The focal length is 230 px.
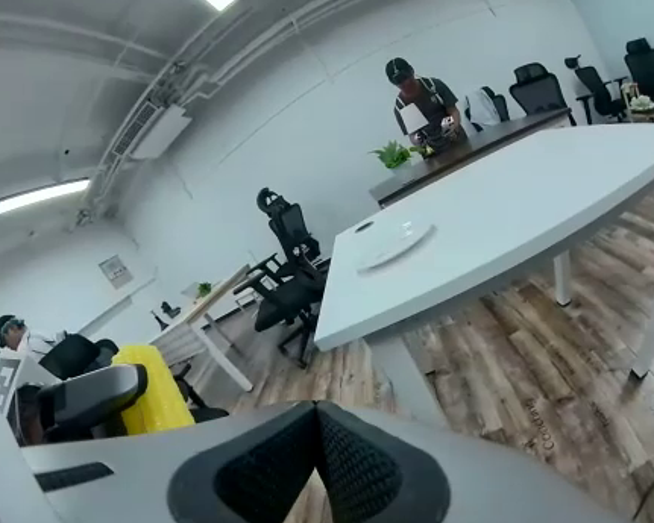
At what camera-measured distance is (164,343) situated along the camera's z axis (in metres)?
1.533

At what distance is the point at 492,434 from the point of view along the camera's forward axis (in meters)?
0.577

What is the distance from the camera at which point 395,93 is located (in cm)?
258.8

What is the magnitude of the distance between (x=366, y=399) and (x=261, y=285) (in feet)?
2.951

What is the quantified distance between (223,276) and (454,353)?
3.676 meters

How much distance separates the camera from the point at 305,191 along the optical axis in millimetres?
3152

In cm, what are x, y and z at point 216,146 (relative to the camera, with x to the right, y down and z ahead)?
(-162.7, -176.6, 310.9)

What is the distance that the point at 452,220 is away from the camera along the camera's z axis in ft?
1.342

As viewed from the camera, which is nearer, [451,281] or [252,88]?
[451,281]

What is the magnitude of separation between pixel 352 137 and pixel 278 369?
2832mm

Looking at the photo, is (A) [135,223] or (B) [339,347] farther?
(A) [135,223]

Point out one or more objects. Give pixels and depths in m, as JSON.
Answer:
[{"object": "corn cob", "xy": [154, 388], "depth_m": 0.127}, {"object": "person", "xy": [422, 105], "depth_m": 1.576}]

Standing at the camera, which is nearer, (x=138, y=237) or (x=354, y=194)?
(x=354, y=194)

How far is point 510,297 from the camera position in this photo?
1.066 meters

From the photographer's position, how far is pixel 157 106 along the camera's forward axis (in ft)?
7.136

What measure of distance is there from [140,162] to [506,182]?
4.862 m

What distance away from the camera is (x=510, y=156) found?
570 millimetres

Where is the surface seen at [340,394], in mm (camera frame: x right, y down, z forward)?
(81, 732, 1135)
